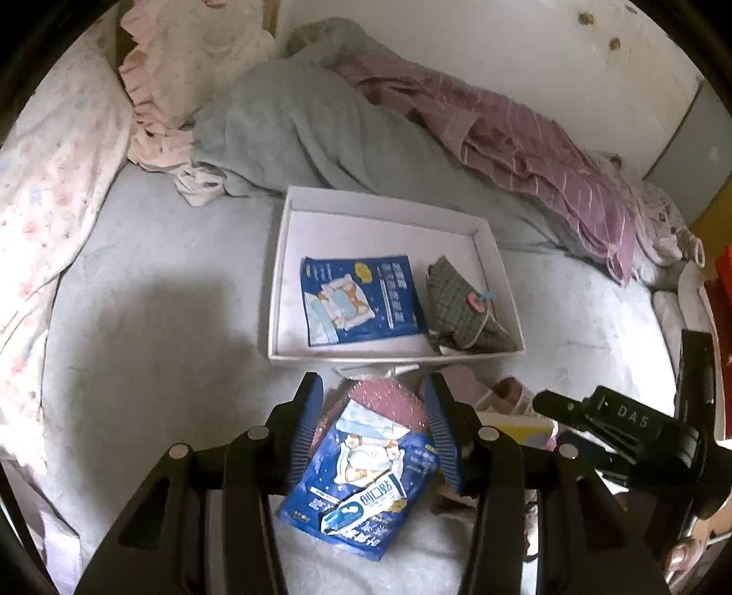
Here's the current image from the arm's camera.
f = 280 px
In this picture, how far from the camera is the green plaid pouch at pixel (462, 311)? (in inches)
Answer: Roughly 10.7 inches.
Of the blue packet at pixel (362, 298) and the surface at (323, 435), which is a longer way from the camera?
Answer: Farther: the blue packet at pixel (362, 298)
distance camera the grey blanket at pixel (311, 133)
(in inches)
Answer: Maybe 11.4 inches.
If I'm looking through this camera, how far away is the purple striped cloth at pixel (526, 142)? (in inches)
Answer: Maybe 25.2 inches.
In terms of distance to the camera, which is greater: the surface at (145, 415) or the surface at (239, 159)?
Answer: The surface at (239, 159) is further away.
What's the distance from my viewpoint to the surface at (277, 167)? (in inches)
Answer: About 12.1 inches.
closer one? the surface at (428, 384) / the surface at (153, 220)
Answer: The surface at (428, 384) is nearer.
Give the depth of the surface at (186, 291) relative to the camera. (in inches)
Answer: Close to 10.1 inches.
